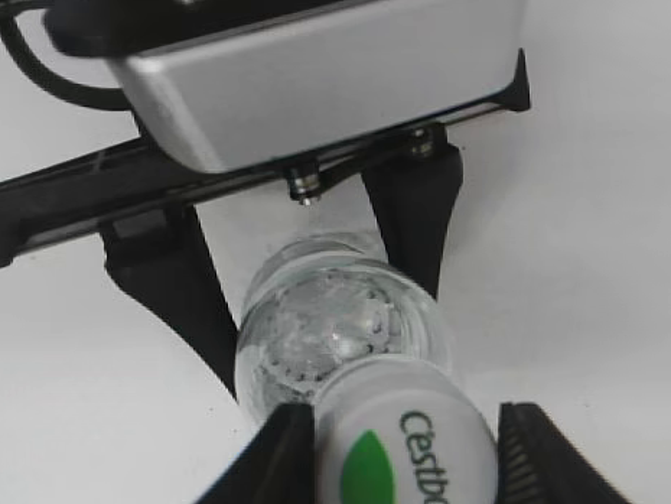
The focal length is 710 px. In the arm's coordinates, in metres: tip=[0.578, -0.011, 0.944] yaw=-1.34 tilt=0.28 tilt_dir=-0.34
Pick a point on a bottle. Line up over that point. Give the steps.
Bottle: pixel (344, 337)
Spot straight below the gripper: (409, 457)
Gap right in the image: about -0.006 m
Gap up in the image: about 0.010 m
Image right, in the arm's axes = (cos(yaw), sin(yaw)) = (cos(-1.34), sin(-1.34)) = (0.229, -0.973)
Image up, in the arm's axes = (-sin(yaw), cos(yaw)) = (0.973, 0.229)
Move = gap right * image right + gap up * image up = -0.006 * (0.229, -0.973) + 0.010 * (0.973, 0.229) = (0.008, 0.008) m
New position = tip + move = (0.578, -0.011) + (0.008, 0.008) = (0.586, -0.003) m
Length of the move = sqrt(0.008^2 + 0.008^2) = 0.011 m
Lined up before the move (within 0.02 m)? 0.011 < 0.02, so yes
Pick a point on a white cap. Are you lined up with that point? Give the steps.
White cap: pixel (407, 467)
Spot straight below the gripper: (409, 457)
Gap right in the image: about -0.001 m
Gap up in the image: about 0.003 m
Image right, in the arm's axes = (cos(yaw), sin(yaw)) = (cos(-1.34), sin(-1.34)) = (0.229, -0.973)
Image up, in the arm's axes = (-sin(yaw), cos(yaw)) = (0.973, 0.229)
Move = gap right * image right + gap up * image up = -0.001 * (0.229, -0.973) + 0.003 * (0.973, 0.229) = (0.003, 0.002) m
New position = tip + move = (0.578, -0.011) + (0.003, 0.002) = (0.581, -0.009) m
Length of the move = sqrt(0.003^2 + 0.002^2) = 0.004 m
Lined up (within 0.02 m)? 0.004 < 0.02, so yes
